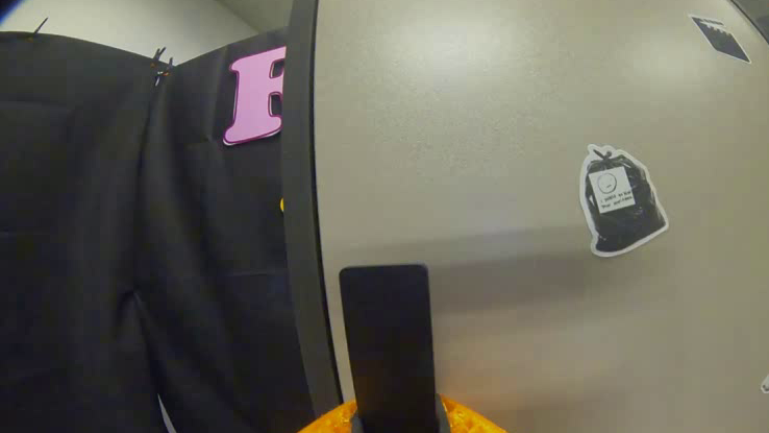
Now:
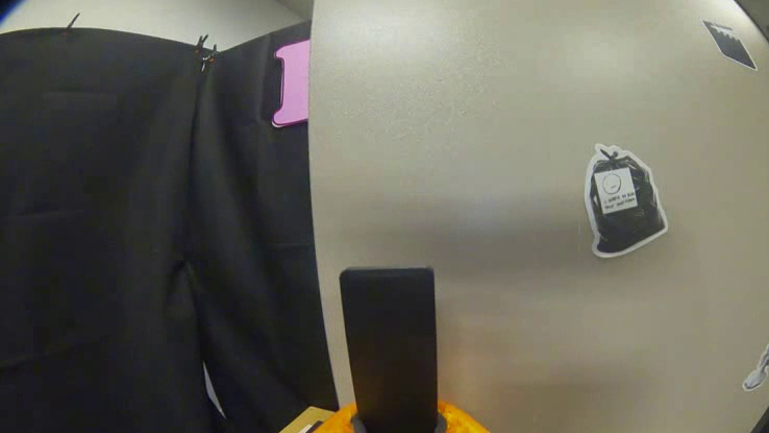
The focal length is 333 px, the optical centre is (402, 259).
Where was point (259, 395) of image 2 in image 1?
[219, 430]
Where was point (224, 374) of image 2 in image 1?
[181, 407]
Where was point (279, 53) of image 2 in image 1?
[234, 67]
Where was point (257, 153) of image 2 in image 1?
[207, 173]
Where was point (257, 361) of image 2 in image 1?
[214, 394]
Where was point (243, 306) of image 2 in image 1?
[195, 336]
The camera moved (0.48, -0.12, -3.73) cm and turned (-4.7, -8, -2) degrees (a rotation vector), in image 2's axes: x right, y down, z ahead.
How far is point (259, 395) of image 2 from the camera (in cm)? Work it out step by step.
Same point in image 1: (219, 430)
Lens distortion: too large to triangulate
Estimated depth ≈ 88.2 cm
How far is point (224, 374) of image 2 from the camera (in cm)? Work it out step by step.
Same point in image 1: (181, 407)
Lens distortion: too large to triangulate
Estimated depth ≈ 86.8 cm
